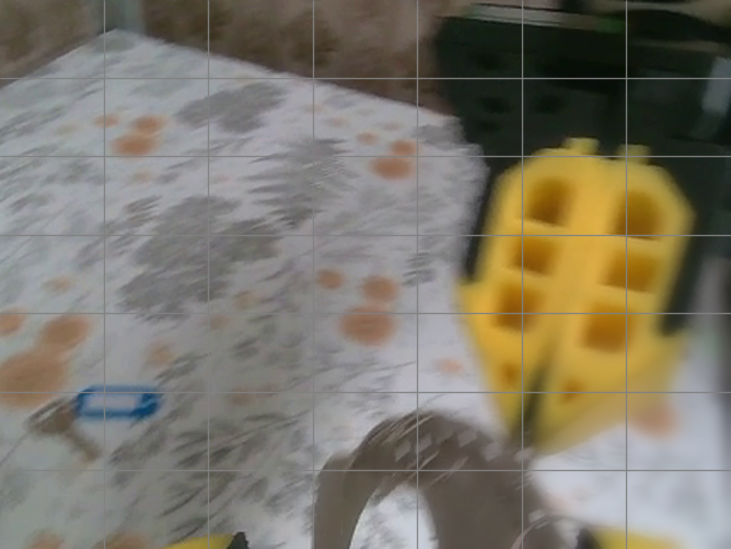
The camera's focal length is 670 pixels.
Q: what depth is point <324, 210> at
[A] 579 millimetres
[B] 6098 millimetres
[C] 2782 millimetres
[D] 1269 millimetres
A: A
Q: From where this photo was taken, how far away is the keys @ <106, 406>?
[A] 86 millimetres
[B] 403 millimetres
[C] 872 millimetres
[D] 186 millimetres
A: B
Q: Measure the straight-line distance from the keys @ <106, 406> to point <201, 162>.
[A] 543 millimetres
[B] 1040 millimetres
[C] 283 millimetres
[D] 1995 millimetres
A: C
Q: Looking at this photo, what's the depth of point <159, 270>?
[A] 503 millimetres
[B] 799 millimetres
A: A
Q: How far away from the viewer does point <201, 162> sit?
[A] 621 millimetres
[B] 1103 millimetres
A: A
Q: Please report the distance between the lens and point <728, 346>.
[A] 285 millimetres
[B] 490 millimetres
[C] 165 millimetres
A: B
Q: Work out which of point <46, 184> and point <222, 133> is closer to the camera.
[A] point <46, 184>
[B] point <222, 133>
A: A
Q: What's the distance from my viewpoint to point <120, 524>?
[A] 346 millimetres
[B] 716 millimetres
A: A
